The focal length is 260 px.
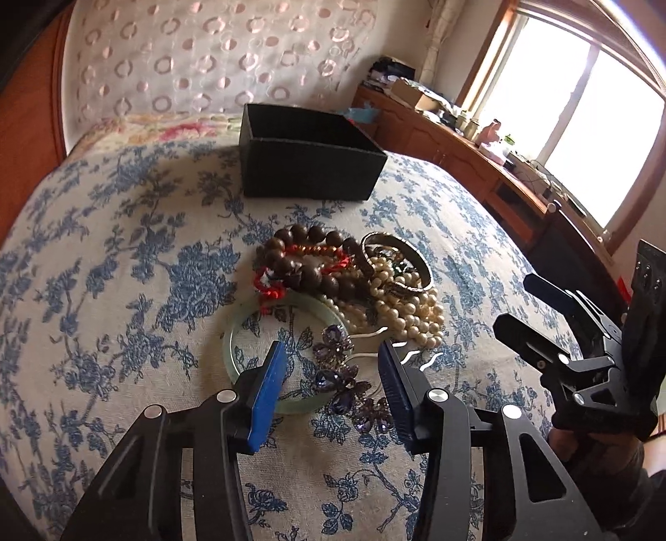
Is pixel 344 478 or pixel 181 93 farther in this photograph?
pixel 181 93

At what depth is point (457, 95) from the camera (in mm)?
1401

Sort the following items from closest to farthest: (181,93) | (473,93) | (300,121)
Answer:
1. (300,121)
2. (181,93)
3. (473,93)

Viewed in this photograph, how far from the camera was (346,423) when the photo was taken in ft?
0.393

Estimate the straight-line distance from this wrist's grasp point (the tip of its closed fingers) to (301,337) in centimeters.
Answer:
2.3

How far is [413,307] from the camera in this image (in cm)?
15.9

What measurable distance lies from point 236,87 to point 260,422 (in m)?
2.136

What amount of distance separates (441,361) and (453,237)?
17.1cm

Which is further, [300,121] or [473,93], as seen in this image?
[473,93]

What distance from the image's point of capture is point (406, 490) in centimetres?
10.1

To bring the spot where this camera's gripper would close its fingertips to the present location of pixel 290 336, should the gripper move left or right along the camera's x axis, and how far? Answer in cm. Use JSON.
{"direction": "left", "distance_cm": 2.4}

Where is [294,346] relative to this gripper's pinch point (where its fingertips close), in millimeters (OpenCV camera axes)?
(-21, 1, 9)

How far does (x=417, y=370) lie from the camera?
9.1 cm

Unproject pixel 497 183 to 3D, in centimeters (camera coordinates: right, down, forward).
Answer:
(84.1, -51.0, 103.7)

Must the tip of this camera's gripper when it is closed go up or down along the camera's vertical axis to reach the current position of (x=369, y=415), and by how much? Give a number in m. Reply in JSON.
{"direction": "down", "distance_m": 0.032}

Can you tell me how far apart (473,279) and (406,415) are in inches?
8.24

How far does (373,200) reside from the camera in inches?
10.51

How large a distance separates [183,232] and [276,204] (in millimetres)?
85

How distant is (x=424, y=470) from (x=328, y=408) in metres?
0.069

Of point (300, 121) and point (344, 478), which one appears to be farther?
point (300, 121)

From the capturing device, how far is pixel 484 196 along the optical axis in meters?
1.126

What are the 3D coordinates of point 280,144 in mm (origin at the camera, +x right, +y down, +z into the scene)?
(-40, -108, 174)

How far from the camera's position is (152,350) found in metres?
0.110

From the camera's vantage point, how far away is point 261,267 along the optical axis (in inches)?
6.56

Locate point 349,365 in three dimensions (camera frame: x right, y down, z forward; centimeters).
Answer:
(1.0, 4.7, 14.3)

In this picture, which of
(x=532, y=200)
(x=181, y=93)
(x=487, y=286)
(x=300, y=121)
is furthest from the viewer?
(x=181, y=93)

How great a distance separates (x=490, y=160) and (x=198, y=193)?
145.9cm
